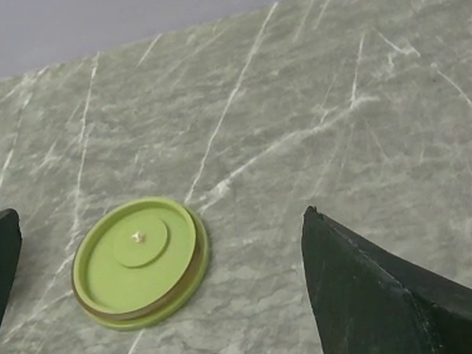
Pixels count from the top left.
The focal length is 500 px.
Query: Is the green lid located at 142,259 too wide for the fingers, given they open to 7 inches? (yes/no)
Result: no
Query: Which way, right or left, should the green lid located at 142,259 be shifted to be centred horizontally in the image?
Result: right
